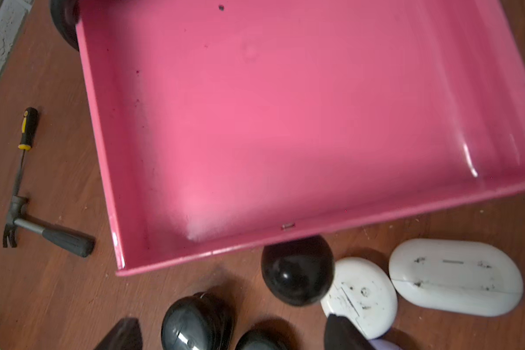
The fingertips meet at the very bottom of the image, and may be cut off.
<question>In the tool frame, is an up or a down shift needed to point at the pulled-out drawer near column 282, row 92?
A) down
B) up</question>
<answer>B) up</answer>
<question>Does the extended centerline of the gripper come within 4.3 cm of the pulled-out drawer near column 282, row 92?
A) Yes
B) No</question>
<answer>B) No</answer>
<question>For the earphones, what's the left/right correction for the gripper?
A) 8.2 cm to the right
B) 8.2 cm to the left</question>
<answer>A) 8.2 cm to the right</answer>
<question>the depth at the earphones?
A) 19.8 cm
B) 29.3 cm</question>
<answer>A) 19.8 cm</answer>
